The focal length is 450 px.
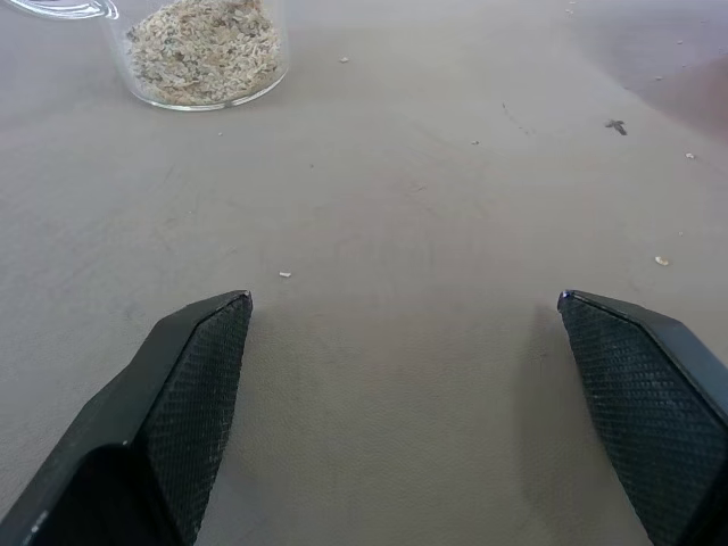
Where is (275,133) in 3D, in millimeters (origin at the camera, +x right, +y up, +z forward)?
(-31, 49, 155)

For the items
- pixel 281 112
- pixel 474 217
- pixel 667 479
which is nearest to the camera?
pixel 667 479

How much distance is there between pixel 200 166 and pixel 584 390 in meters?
0.125

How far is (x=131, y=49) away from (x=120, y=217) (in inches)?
3.10

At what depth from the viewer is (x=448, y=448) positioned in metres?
0.087

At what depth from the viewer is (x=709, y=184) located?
0.142 metres

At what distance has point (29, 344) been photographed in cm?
9.9

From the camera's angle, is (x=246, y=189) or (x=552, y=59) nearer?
(x=246, y=189)

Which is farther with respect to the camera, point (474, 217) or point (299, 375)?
point (474, 217)

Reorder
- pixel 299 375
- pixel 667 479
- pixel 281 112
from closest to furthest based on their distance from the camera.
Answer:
pixel 667 479, pixel 299 375, pixel 281 112

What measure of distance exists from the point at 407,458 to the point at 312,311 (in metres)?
0.040

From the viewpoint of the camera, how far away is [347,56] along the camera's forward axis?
195 mm

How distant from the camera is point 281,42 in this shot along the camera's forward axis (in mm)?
176

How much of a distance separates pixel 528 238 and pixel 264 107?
0.106 m

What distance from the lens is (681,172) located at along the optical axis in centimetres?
14.6

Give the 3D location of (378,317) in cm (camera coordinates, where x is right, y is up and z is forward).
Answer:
(0.3, -1.0, 10.7)

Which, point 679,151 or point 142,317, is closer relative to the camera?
point 142,317

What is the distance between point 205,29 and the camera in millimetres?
163

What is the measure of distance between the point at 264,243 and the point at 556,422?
0.082 meters

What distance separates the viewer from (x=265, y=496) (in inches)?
3.19

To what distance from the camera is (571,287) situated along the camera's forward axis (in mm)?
113

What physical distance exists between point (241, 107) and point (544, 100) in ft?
0.380

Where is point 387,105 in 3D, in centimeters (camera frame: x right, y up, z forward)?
(0.8, 6.4, 16.9)
